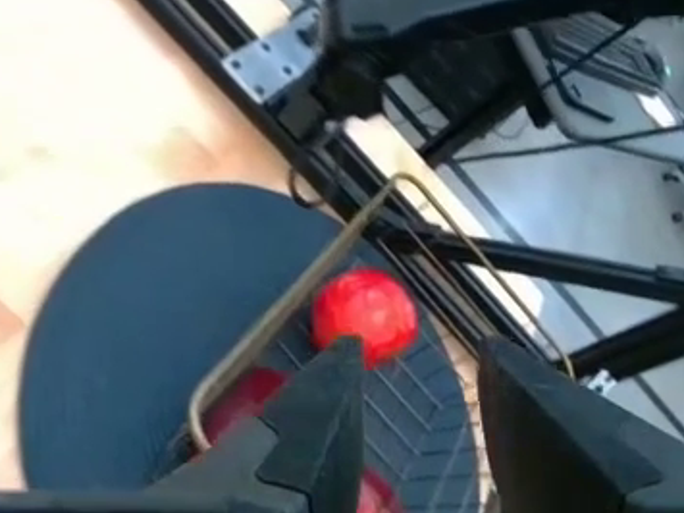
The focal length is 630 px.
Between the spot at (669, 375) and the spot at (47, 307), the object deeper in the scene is the spot at (669, 375).
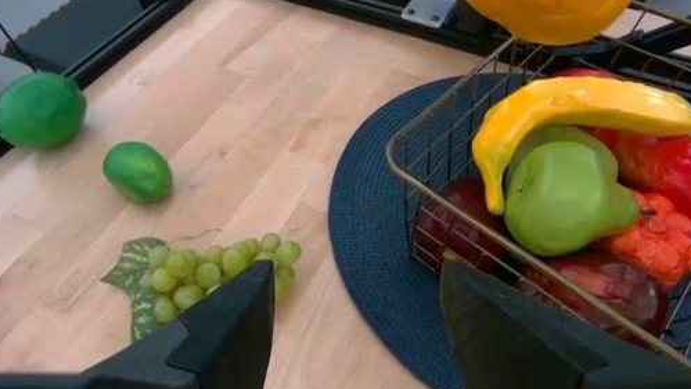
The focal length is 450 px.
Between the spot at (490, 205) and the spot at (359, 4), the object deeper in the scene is the spot at (359, 4).
